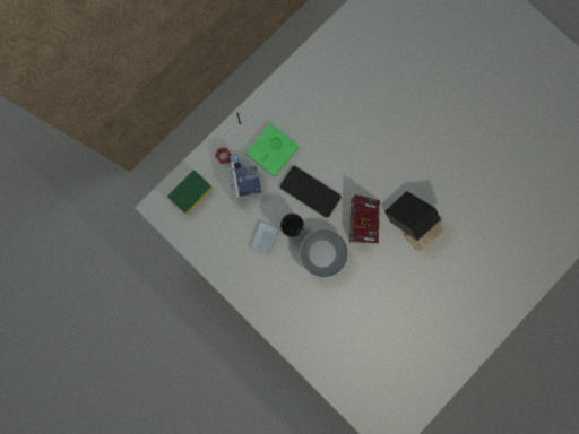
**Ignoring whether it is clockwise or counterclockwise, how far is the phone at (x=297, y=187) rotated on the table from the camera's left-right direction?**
33 degrees

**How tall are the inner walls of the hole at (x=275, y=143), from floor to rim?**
1.3 cm

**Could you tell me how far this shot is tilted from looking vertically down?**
6 degrees

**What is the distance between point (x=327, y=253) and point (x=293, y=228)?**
11.1 cm

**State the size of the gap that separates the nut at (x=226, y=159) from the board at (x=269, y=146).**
3.8 cm

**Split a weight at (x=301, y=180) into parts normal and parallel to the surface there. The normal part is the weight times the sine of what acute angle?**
90 degrees

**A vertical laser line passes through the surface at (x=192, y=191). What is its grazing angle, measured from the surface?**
90 degrees

